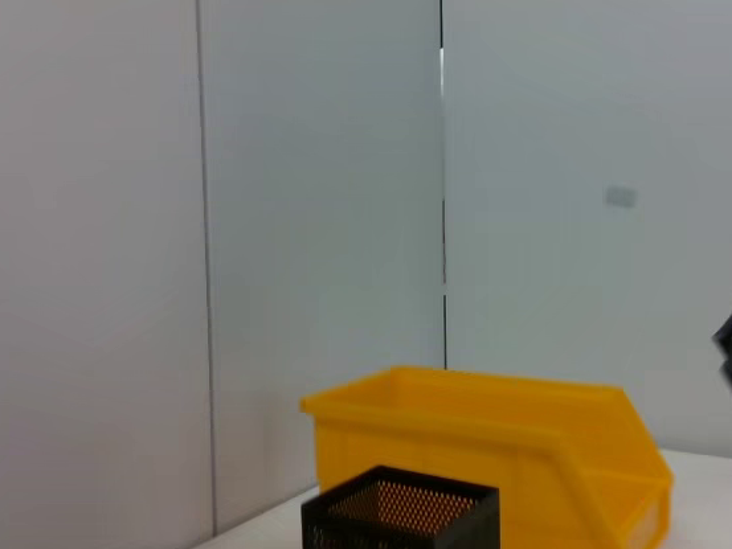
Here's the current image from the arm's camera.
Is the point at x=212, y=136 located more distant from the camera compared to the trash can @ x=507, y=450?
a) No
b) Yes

b) Yes

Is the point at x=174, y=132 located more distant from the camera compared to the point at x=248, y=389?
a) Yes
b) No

b) No

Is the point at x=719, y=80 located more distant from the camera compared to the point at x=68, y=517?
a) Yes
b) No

a) Yes

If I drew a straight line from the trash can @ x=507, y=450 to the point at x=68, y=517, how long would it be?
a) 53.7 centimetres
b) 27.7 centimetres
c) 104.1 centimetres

b) 27.7 centimetres

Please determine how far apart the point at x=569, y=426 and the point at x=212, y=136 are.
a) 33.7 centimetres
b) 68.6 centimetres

a) 33.7 centimetres

